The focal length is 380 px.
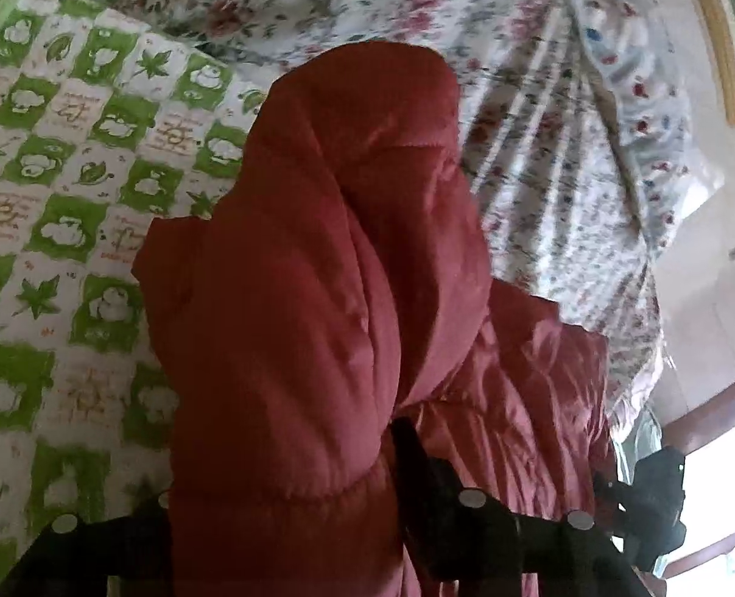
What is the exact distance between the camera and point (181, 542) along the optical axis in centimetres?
6.0

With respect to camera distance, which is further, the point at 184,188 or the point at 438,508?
the point at 184,188

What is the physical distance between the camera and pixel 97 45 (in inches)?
6.63

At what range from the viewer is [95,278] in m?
0.165

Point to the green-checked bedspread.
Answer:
(11, 249)

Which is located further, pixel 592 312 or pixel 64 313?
pixel 592 312

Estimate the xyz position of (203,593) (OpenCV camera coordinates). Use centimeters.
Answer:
(-3.1, 5.9, 5.2)

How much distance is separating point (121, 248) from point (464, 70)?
296mm

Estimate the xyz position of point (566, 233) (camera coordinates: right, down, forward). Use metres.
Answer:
(0.304, -0.102, 0.509)

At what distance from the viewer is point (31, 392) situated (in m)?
0.115

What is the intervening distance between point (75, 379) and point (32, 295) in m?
0.051

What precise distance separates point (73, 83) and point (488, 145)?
368 millimetres

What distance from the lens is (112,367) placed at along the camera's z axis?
15.4cm

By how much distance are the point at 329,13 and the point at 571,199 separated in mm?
394

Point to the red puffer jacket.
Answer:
[328,273]

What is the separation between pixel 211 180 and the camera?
248 mm

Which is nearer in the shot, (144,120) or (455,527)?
(455,527)

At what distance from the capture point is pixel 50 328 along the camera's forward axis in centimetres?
13.5

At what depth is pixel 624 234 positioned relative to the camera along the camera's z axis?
59.0 centimetres
